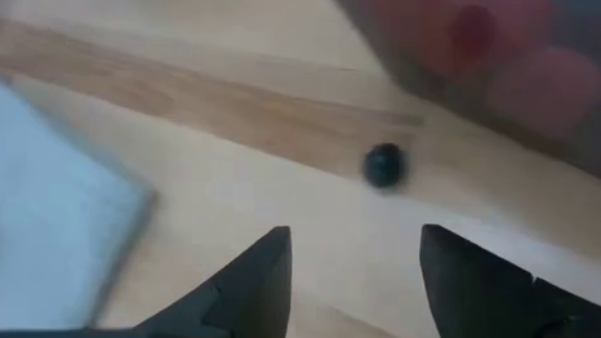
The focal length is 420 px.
the tiny dark berry near x=383, y=165 offset from the jaw tips along pointing direction (centimetres): 4.6
lateral gap from the gripper to the tiny dark berry near x=383, y=165 (centimetres; use signs: + is right): +1.3
